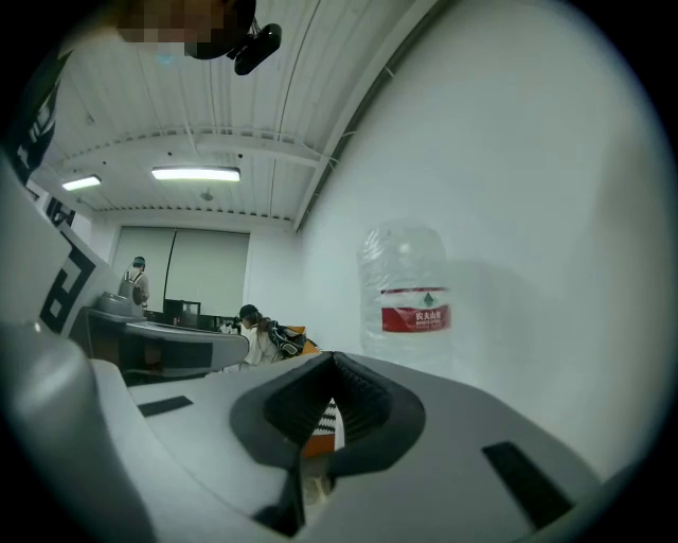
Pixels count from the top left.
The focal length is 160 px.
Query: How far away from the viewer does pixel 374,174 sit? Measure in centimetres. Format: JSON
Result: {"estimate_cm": 97}
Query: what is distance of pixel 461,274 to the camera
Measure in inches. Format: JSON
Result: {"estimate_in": 18}
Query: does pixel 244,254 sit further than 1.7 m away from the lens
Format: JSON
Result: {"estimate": true}
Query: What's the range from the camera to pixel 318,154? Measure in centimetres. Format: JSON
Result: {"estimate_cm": 154}
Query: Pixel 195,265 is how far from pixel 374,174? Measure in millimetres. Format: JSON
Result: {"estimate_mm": 3670}
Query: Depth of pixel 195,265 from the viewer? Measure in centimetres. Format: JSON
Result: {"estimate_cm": 268}
